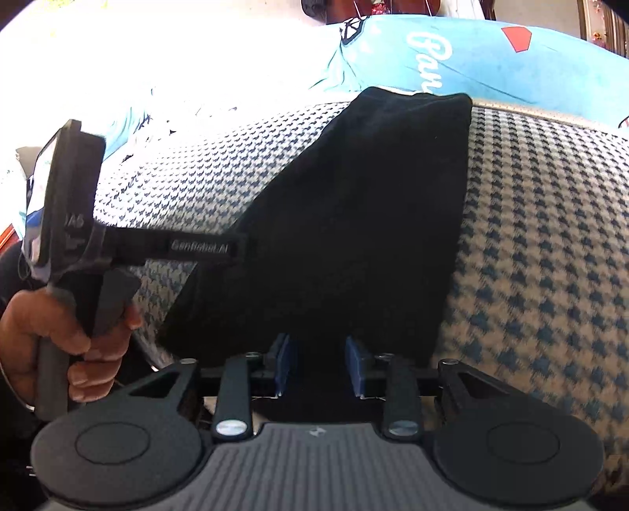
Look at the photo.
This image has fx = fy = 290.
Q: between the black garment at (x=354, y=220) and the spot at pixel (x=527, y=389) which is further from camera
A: The black garment at (x=354, y=220)
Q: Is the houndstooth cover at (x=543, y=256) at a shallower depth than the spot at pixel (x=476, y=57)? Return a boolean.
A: True
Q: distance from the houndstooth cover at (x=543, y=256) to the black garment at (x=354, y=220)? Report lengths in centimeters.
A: 16 centimeters
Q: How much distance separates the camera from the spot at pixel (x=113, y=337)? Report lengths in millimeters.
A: 159 millimeters
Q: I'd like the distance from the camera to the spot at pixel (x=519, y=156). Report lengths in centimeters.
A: 27 centimeters
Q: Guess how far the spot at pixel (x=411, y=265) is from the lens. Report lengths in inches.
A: 8 inches
